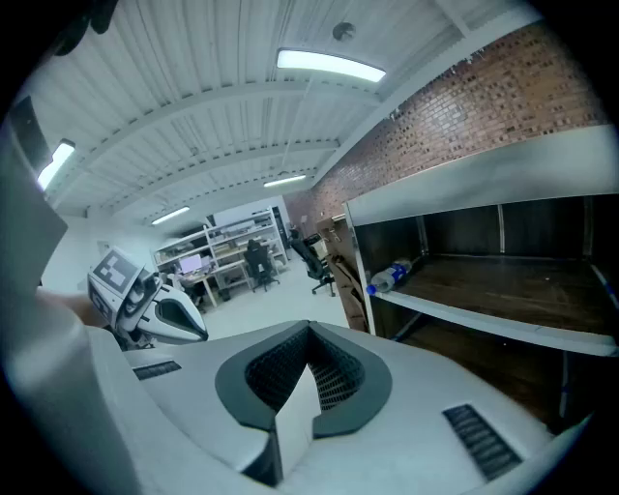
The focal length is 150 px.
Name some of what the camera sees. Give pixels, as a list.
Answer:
- clear plastic bottle (393, 278)

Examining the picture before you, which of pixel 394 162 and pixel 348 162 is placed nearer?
pixel 394 162

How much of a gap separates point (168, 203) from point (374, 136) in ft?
29.200

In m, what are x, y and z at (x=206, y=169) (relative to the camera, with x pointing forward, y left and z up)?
(4.050, 3.126, 2.637)

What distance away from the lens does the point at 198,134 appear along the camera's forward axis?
8.692ft

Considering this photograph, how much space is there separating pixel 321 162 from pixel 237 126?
201.94 inches

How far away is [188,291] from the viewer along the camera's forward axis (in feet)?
13.498

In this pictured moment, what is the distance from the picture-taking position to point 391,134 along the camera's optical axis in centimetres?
301.2

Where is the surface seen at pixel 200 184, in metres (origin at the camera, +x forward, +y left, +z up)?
(5.270, 4.262, 2.761)

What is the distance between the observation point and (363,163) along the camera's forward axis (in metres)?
4.444

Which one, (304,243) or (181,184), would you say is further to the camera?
(181,184)

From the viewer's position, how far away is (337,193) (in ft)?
21.702

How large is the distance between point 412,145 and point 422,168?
0.636 metres

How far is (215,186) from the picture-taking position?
6.110 meters

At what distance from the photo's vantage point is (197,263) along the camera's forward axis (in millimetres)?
5684

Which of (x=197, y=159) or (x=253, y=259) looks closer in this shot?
(x=197, y=159)

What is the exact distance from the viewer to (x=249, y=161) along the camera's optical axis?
16.677 feet

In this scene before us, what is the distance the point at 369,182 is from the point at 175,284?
23.377 ft
